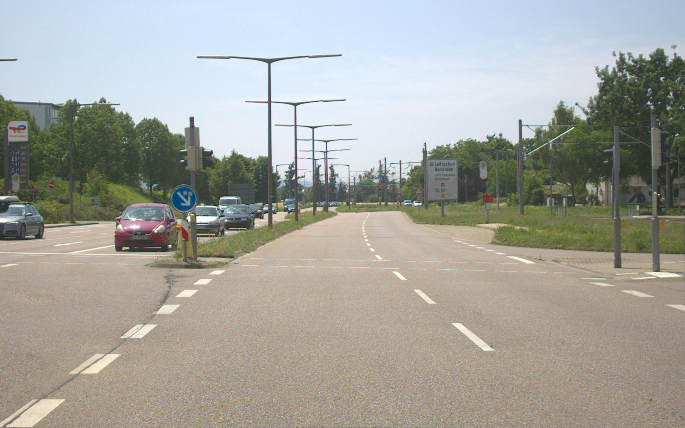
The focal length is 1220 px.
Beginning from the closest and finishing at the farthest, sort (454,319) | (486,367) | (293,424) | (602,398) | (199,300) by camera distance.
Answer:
(293,424) → (602,398) → (486,367) → (454,319) → (199,300)

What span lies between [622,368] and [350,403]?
10.7 ft

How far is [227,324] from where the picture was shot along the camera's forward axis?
1549 cm

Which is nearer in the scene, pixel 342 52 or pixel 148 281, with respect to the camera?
pixel 148 281

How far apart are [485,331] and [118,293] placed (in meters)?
7.61

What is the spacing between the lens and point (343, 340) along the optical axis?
13689mm

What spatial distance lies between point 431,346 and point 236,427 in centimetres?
506

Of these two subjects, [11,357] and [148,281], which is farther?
[148,281]

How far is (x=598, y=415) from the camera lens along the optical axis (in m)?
8.97

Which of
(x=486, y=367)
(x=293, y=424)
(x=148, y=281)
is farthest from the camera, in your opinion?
(x=148, y=281)

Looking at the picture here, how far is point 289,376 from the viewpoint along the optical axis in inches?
426

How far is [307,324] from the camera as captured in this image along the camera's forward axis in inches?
607

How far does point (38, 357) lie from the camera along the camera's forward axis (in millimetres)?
12120

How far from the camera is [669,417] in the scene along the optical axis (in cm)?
886

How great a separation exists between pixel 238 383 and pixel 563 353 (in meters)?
3.88

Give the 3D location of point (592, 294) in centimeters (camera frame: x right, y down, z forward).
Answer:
(428, 143, 2074)

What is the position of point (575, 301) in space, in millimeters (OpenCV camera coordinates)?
(3703, 1443, 19252)

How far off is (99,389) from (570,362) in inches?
178

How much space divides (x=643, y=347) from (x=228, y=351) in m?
4.41

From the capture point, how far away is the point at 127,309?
57.3 feet

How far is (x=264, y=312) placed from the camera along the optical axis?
665 inches

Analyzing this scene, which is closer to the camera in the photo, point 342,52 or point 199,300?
point 199,300

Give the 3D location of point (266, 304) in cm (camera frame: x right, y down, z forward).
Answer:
(-110, 141, 1826)
